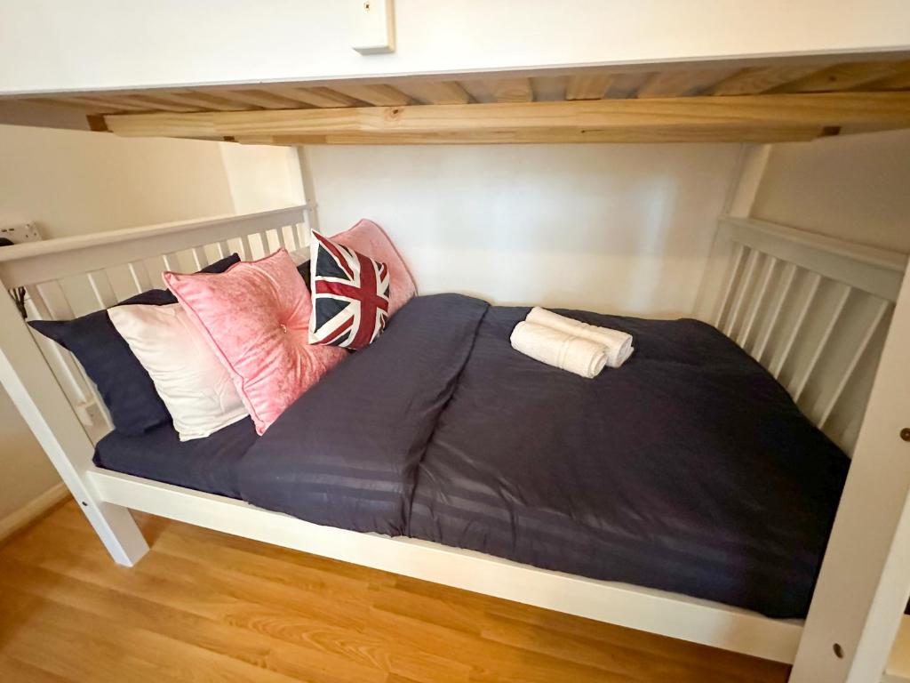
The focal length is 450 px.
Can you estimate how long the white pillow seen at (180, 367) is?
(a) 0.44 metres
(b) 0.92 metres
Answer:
a
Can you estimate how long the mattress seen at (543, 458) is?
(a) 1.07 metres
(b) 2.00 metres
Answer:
b
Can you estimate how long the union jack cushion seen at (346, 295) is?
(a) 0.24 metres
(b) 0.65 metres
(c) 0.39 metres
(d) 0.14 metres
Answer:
c
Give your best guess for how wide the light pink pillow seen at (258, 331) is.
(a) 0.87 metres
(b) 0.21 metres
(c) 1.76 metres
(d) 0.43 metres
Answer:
d
